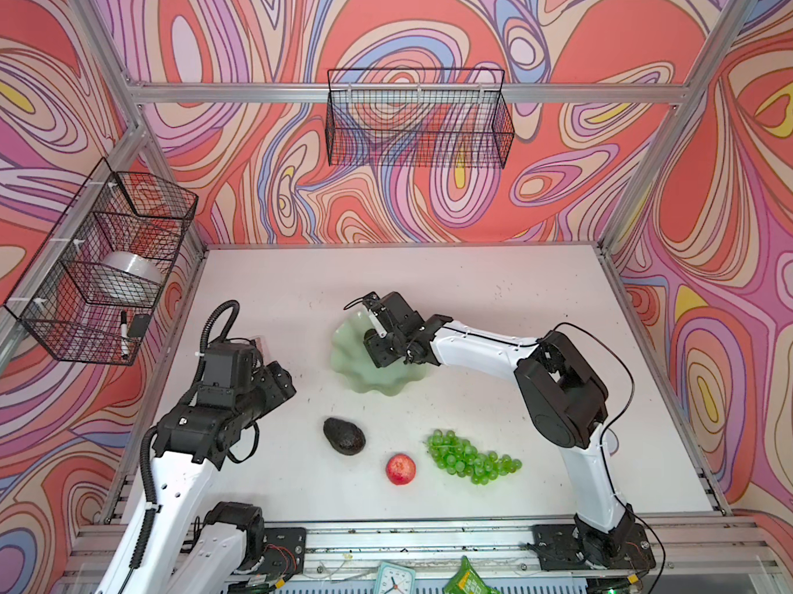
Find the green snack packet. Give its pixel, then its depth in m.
(465, 579), 0.712 m
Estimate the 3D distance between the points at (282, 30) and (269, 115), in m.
0.186
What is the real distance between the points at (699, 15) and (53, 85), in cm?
119.9
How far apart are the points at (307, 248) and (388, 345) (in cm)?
53.5
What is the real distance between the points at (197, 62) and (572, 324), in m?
0.874
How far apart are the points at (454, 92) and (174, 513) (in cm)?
87.3
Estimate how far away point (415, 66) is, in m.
0.915
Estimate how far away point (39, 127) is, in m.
0.694
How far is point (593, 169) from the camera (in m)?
1.105
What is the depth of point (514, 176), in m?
1.123
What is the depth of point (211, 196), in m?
1.140
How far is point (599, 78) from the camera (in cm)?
93.4
